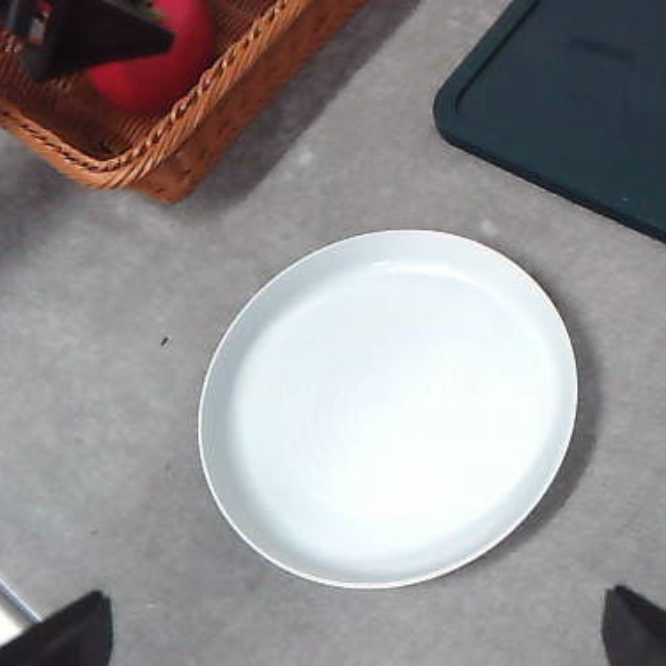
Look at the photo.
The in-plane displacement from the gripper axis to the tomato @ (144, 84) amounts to 0.125 m to the left and 0.087 m up.
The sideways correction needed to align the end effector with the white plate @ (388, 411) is 0.015 m to the right.
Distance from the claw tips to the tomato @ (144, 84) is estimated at 0.435 m.
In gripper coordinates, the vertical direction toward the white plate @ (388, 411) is down.
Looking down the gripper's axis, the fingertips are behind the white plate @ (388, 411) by 0.264 m.
